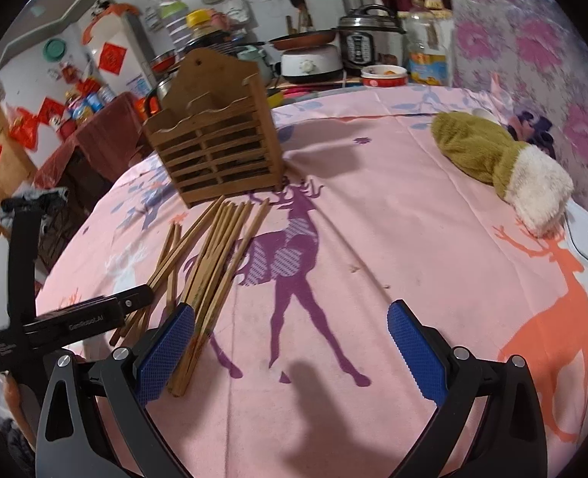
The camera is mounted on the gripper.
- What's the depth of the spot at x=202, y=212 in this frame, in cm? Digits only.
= 28.4
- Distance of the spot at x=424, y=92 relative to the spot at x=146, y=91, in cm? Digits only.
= 240.6
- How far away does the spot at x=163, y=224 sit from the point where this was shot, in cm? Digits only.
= 28.8
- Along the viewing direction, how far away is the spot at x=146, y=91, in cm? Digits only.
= 162.7
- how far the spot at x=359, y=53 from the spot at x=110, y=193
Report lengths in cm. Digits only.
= 88.3
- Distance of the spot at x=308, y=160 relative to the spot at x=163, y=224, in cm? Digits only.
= 21.7
